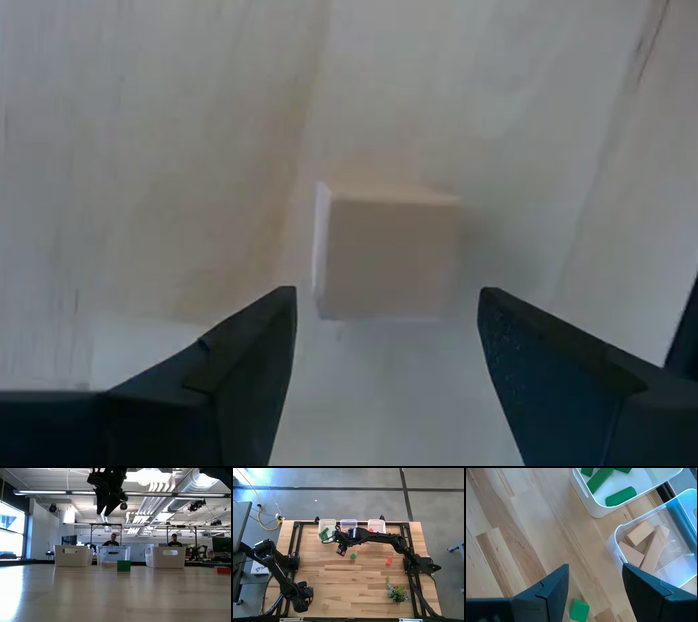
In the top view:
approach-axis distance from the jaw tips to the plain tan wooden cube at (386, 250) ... 0.011 m
